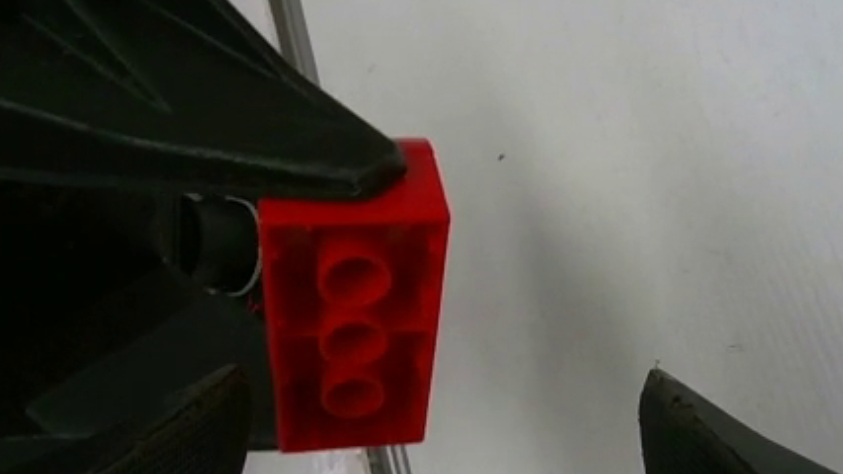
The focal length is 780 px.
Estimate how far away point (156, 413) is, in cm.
11.5
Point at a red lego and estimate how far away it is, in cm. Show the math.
Pixel: (350, 269)
Opposite edges: (264, 303), (441, 289)
Size in the image = √((441 − 264)² + (303 − 289)²) = 178 px
Actual size ≈ 3.2 cm
Distance = focal length × actual size / size in the image = 780 × 3.2 / 178 = 14.0 cm
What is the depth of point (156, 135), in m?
0.121
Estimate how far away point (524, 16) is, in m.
0.402
